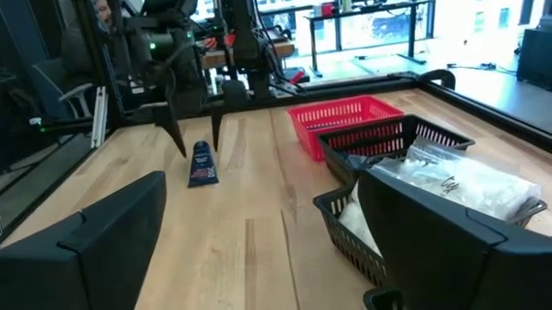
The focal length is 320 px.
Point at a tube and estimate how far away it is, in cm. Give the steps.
Pixel: (203, 170)
Edges: (190, 165), (214, 161)
Size in pixels = sqrt((214 - 190)^2 + (165 - 161)^2) = 24 px
Physical size ≈ 3.8 cm
Distance = focal length * physical size / size in pixels = 320 * 3.8 / 24 = 50.7 cm
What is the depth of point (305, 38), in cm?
372.0
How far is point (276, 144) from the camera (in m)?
0.568
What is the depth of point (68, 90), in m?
2.402
